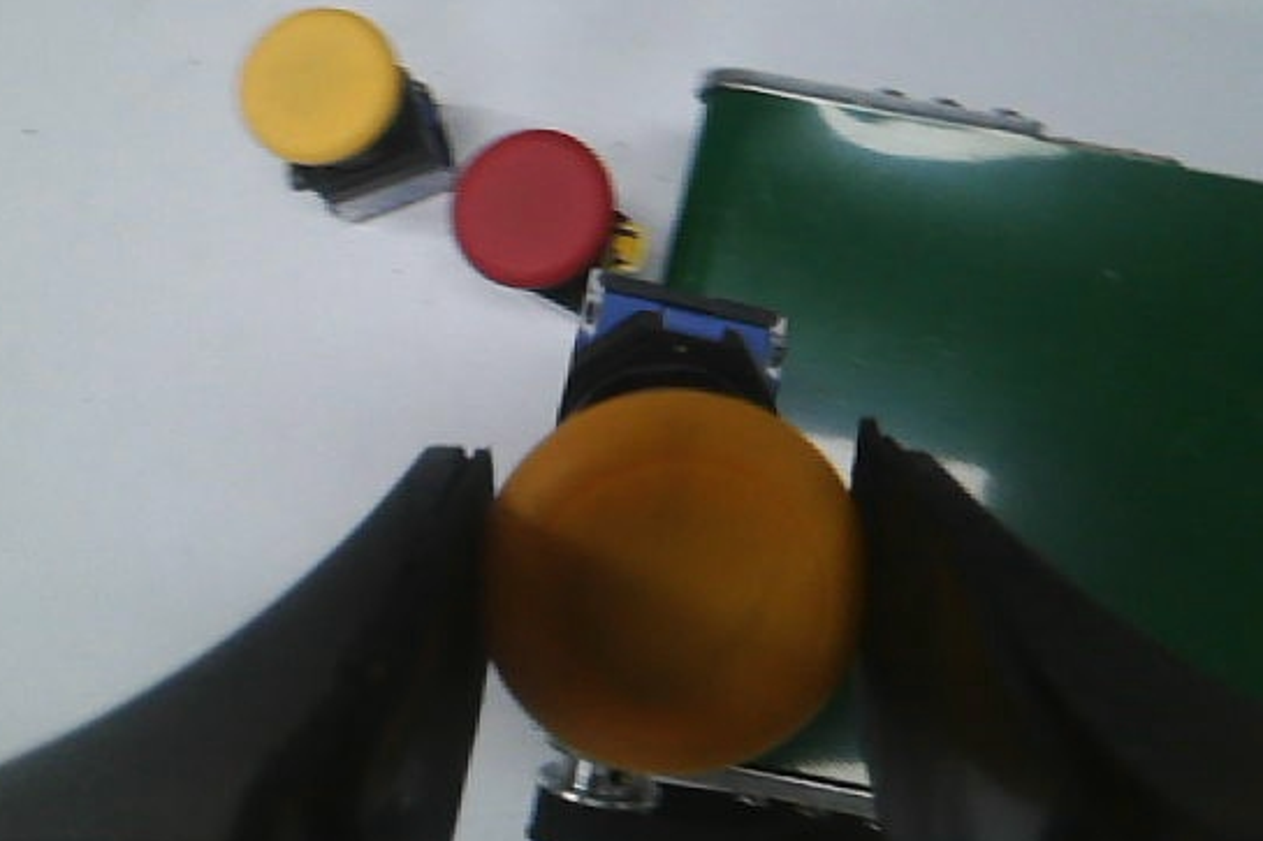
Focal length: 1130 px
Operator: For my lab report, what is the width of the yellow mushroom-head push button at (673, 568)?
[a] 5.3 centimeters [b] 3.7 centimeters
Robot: b
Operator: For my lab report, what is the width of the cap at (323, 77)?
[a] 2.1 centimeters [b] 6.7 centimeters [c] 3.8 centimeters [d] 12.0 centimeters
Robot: c
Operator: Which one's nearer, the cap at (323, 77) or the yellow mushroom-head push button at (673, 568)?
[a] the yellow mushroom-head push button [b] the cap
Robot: a
